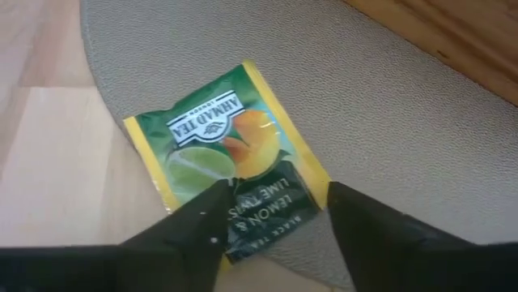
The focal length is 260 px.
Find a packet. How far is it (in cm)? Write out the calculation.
Position in the image: (225, 136)
Edge pixels: (189, 95), (276, 240)
Span in pixels = sqrt((276 - 189)^2 + (240 - 95)^2) = 169 px
True span: about 7.2 cm
Distance = focal length * true span / span in pixels = 260 * 7.2 / 169 = 11.1 cm
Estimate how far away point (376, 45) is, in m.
0.143
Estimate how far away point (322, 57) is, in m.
0.135
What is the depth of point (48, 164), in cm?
10.3
